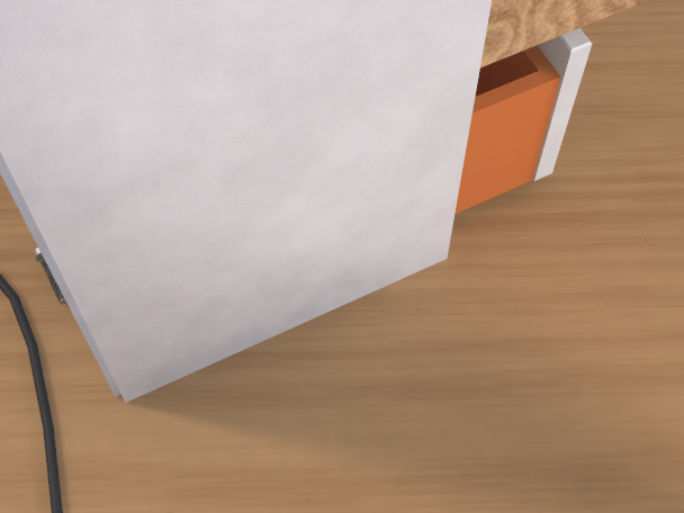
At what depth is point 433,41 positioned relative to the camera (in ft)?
1.341

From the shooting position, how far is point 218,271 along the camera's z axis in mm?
478

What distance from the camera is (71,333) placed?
56.3 cm

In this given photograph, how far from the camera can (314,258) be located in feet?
1.675

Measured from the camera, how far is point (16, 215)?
599 millimetres

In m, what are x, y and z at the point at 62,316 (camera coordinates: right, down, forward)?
(-0.150, 0.032, 0.568)

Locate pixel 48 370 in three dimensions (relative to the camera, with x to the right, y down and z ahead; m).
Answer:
(-0.152, 0.059, 0.553)

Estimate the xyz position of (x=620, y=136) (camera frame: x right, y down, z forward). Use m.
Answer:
(0.166, -0.071, 0.624)

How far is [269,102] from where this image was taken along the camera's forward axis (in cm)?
39.3

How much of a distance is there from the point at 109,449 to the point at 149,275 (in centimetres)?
12.4

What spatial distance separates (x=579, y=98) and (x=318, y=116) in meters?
0.275

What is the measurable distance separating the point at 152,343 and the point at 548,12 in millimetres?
239

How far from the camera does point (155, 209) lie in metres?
0.415

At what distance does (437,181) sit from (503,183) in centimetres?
9.0

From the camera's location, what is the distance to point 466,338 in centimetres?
56.1

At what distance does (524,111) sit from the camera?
1.731ft

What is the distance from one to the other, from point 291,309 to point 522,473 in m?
0.143

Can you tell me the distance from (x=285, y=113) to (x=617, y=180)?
0.275 metres
